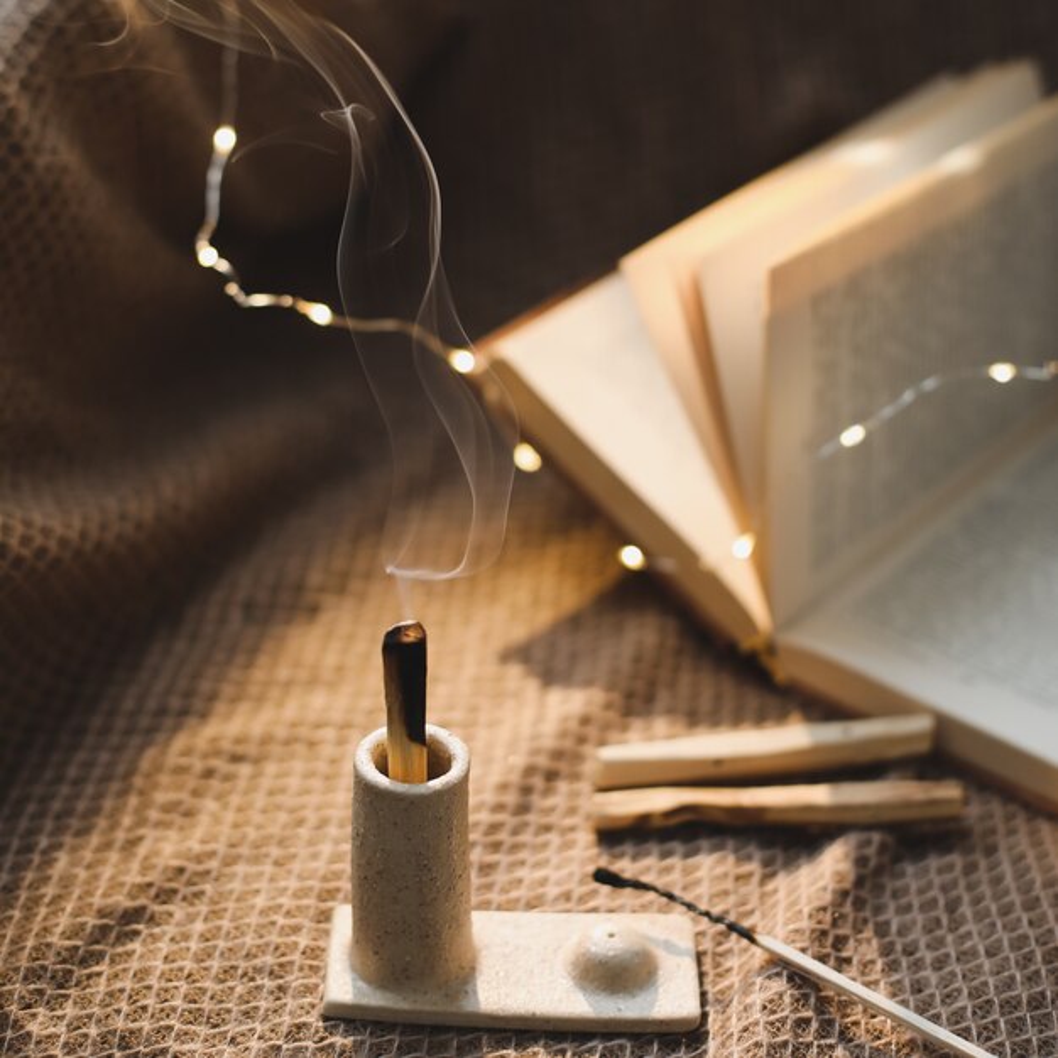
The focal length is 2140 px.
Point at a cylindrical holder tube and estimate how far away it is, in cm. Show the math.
Pixel: (413, 867)
Endpoints: (413, 982), (430, 725)
Size in the image = √((430 - 413)² + (982 - 725)²) = 258 px
True size ≈ 6.3 cm
Depth = focal length · true size / size in the image = 2140 · 6.3 / 258 = 52.3 cm
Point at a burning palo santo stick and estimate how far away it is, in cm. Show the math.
Pixel: (406, 702)
Endpoints: (404, 622), (406, 781)
Size in the image = √((406 - 404)² + (781 - 622)²) = 159 px
True size ≈ 3.7 cm
Depth = focal length · true size / size in the image = 2140 · 3.7 / 159 = 49.8 cm
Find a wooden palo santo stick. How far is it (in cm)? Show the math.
Pixel: (781, 803)
Endpoints: (592, 807), (964, 800)
Size in the image = √((964 - 592)² + (807 - 800)²) = 372 px
True size ≈ 10.5 cm
Depth = focal length · true size / size in the image = 2140 · 10.5 / 372 = 60.4 cm
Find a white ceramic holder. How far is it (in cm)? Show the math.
Pixel: (482, 948)
Endpoints: (354, 861), (692, 1026)
Size in the image = √((692 - 354)² + (1026 - 861)²) = 376 px
True size ≈ 9.5 cm
Depth = focal length · true size / size in the image = 2140 · 9.5 / 376 = 54.1 cm
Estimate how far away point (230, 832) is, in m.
0.60
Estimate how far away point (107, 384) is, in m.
0.69
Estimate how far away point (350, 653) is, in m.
0.68
